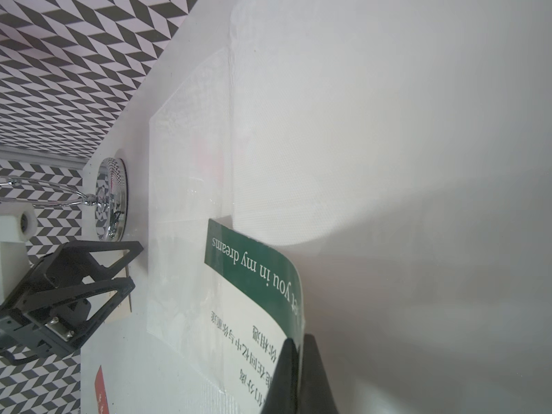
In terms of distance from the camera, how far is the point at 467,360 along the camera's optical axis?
0.267 feet

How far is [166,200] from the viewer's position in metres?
0.264

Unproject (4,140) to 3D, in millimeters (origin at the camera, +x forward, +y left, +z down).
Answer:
(612, 717, -162)

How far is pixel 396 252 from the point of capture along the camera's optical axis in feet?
0.321

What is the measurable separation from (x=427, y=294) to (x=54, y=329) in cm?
33.3

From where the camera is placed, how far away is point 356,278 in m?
0.109

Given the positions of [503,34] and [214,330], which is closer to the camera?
[503,34]

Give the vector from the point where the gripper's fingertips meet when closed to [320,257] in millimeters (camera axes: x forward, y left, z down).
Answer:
(28, -19, -28)

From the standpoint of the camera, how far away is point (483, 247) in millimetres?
80

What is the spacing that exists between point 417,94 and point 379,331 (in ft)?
0.314

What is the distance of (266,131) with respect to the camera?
6.00 inches

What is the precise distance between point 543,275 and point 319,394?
76mm

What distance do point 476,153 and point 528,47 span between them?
0.033m

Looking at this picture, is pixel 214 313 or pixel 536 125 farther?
pixel 214 313

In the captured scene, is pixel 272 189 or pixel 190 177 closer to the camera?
pixel 272 189

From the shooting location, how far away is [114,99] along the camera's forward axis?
17.61 inches

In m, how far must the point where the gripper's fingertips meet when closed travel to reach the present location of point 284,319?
0.029

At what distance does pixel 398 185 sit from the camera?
0.323 feet

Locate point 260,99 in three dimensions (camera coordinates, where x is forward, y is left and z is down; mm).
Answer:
(159, 11, -68)

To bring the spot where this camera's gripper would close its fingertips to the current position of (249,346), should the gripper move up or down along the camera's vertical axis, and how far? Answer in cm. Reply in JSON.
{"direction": "down", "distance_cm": 3.3}

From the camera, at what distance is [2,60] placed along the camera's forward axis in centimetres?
36.3

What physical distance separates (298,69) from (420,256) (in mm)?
115

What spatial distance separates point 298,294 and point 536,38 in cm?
11.8

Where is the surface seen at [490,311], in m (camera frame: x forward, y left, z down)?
(0.078, -0.073, 0.033)

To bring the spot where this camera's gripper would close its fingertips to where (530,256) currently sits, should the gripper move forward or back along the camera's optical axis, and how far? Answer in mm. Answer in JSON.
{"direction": "back", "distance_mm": 20}

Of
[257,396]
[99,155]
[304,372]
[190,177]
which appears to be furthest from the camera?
[99,155]

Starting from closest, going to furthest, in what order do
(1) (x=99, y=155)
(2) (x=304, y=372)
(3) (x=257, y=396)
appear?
(2) (x=304, y=372), (3) (x=257, y=396), (1) (x=99, y=155)
